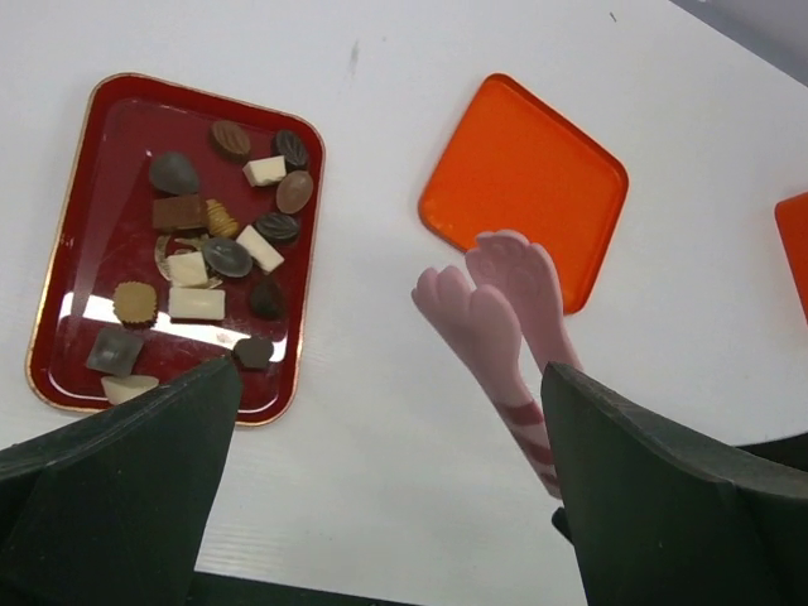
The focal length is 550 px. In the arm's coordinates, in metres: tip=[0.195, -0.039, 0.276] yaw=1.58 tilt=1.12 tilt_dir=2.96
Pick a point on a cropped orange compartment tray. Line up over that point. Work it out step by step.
Cropped orange compartment tray: at (525, 177)
Where the gripper would land: (273, 400)
Offset right in the picture ~ 0.226 m
Offset up in the picture ~ 0.214 m
Picture right, in the arm's axes = (cos(yaw), sin(yaw)) = (cos(1.58), sin(1.58)) = (-0.009, 1.000)
Picture up, in the arm's axes = (-sin(yaw), cos(yaw)) = (-1.000, -0.009)
Move = offset right * picture right + offset up * picture up = 0.226 * (-0.009, 1.000) + 0.214 * (-1.000, -0.009) = (-0.216, 0.224) m
Goal = tip + move = (0.195, -0.039) + (-0.216, 0.224) = (-0.021, 0.185) m
Length of the move = sqrt((-0.216)**2 + 0.224**2) = 0.311 m
Lined up before the move (within 0.02 m)? 0.311 >= 0.02, so no
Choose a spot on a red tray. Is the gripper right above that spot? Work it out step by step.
Red tray: at (150, 116)
Where the gripper would land: (273, 400)
Offset right in the picture ~ -0.100 m
Offset up in the picture ~ 0.206 m
Picture right, in the arm's axes = (cos(yaw), sin(yaw)) = (cos(1.58), sin(1.58)) = (-0.009, 1.000)
Picture up, in the arm's axes = (-sin(yaw), cos(yaw)) = (-1.000, -0.009)
Move = offset right * picture right + offset up * picture up = -0.100 * (-0.009, 1.000) + 0.206 * (-1.000, -0.009) = (-0.205, -0.102) m
Goal = tip + move = (0.195, -0.039) + (-0.205, -0.102) = (-0.010, -0.141) m
Length of the move = sqrt((-0.205)**2 + (-0.102)**2) = 0.229 m
Lined up (within 0.02 m)? 0.229 >= 0.02, so no
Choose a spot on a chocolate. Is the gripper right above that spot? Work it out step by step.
Chocolate: at (172, 173)
Where the gripper would land: (273, 400)
Offset right in the picture ~ -0.080 m
Offset up in the picture ~ 0.155 m
Picture right, in the arm's axes = (cos(yaw), sin(yaw)) = (cos(1.58), sin(1.58)) = (-0.009, 1.000)
Picture up, in the arm's axes = (-sin(yaw), cos(yaw)) = (-1.000, -0.009)
Move = offset right * picture right + offset up * picture up = -0.080 * (-0.009, 1.000) + 0.155 * (-1.000, -0.009) = (-0.154, -0.081) m
Goal = tip + move = (0.195, -0.039) + (-0.154, -0.081) = (0.041, -0.120) m
Length of the move = sqrt((-0.154)**2 + (-0.081)**2) = 0.174 m
Lined up (within 0.02 m)? 0.174 >= 0.02, so no
